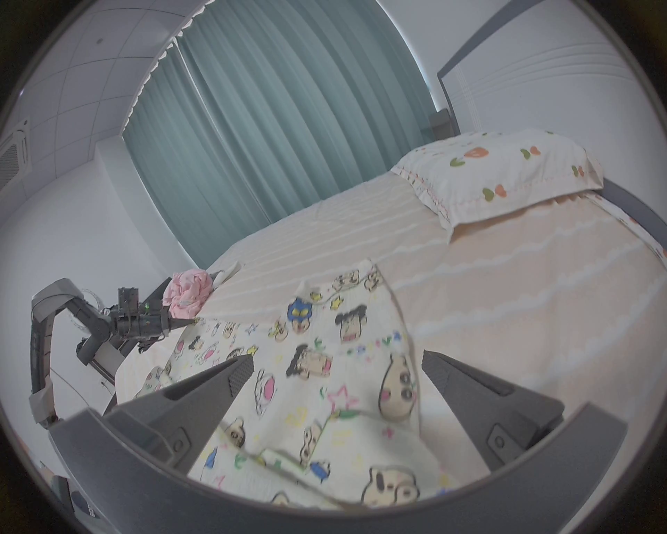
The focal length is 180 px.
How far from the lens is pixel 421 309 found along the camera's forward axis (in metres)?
0.19

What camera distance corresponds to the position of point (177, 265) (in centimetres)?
202.9

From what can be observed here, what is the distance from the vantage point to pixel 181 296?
548mm

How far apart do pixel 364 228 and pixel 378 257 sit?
0.16 meters

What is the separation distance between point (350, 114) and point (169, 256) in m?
2.72

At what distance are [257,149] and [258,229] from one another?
763 mm

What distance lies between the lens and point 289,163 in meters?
1.32

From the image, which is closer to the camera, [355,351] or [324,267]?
[355,351]

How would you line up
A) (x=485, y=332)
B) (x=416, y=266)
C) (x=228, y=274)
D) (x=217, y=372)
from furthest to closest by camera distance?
(x=228, y=274)
(x=416, y=266)
(x=485, y=332)
(x=217, y=372)

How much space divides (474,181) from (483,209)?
4.9cm

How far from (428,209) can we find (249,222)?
68.65 inches

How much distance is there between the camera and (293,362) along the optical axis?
0.659 ft

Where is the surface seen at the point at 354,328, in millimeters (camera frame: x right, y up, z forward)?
(24, -70, 198)

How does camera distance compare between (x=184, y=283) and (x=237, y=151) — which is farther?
(x=237, y=151)

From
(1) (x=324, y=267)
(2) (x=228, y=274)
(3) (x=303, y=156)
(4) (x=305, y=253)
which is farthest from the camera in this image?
(3) (x=303, y=156)

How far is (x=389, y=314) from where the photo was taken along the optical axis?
0.19 meters

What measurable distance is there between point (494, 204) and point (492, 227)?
1.42 inches

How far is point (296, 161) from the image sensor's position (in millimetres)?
1299

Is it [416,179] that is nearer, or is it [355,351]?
[355,351]

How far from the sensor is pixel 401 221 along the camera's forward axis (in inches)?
14.85

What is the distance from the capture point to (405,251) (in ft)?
0.95

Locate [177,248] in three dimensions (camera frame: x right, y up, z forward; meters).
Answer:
(-2.195, 0.266, 2.023)

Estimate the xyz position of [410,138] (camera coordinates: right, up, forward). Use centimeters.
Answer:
(57.7, 96.2, 111.0)
